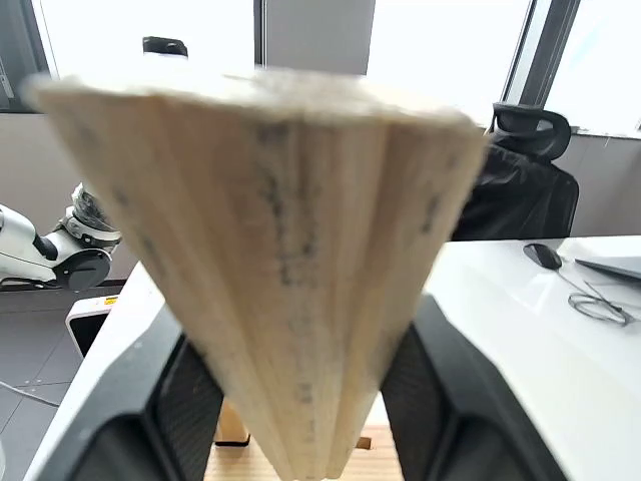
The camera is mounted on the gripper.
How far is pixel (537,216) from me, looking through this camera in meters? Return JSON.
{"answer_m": 0.878}
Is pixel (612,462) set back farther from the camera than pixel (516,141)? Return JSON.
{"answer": false}
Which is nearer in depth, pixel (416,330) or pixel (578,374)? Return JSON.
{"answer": "pixel (416,330)"}
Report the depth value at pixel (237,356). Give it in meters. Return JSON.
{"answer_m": 0.064}
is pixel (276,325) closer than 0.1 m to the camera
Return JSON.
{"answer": true}
